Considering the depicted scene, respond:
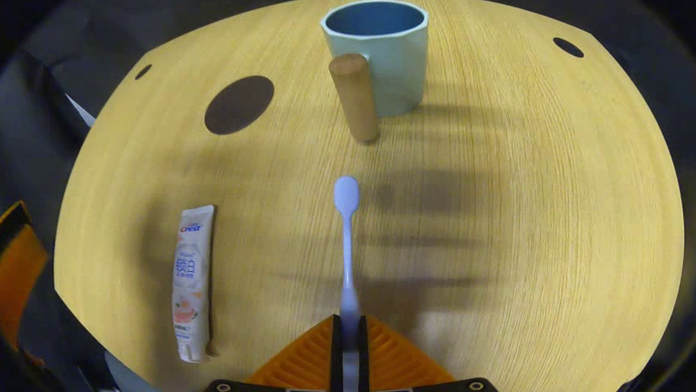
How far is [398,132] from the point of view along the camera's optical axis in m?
0.203

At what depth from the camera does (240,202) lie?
207 mm

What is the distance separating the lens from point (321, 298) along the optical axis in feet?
0.553

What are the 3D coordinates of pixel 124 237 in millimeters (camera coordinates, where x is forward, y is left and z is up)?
(227, 273, -52)

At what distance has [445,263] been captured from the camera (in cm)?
16.1

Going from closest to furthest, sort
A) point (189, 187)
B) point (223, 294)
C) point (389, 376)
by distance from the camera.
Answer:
point (389, 376), point (223, 294), point (189, 187)

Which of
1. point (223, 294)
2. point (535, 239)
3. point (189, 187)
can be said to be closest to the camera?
point (535, 239)

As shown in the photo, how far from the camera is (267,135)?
0.744 feet

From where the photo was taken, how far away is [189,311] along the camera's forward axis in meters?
0.161

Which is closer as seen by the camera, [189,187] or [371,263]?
[371,263]

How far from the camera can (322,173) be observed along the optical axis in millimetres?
202

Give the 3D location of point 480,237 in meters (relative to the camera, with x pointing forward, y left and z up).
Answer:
(0.162, -0.093, -0.032)

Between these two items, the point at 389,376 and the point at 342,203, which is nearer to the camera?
the point at 389,376

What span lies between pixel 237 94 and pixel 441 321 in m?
0.316

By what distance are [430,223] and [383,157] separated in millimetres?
67

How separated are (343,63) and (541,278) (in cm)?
20.5

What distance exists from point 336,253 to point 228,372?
15.8 cm

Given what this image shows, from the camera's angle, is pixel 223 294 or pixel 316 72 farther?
pixel 316 72

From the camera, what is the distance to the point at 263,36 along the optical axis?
30.2 centimetres

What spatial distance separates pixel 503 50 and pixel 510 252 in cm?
25.8

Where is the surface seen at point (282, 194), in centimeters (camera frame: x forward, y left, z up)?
(20.2, 5.2, 0.1)

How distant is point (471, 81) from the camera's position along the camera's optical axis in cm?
20.9
